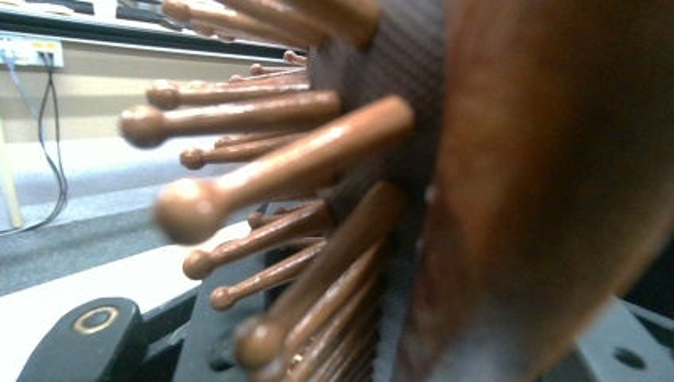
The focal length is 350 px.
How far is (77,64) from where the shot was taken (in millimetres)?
1151

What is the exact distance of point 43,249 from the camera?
1176 mm

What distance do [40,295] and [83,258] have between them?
40.05 inches

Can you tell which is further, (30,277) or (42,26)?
(30,277)

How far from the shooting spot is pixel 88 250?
122.1cm

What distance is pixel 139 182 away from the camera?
1.580 metres

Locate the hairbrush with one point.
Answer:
(511, 191)

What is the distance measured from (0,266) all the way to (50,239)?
0.159m

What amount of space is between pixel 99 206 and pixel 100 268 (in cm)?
127.1

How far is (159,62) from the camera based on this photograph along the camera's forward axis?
1318mm

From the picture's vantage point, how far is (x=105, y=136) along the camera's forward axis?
1305 mm

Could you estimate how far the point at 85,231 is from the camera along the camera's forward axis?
129.9cm

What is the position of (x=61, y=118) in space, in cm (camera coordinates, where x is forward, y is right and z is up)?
(118.4, -95.5, 25.1)

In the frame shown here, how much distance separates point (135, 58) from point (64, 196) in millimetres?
607

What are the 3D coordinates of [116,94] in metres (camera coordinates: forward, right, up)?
(1.267, -0.815, 0.357)

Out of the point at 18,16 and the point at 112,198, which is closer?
the point at 18,16

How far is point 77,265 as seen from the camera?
45.43 inches

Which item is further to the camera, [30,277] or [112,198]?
[112,198]
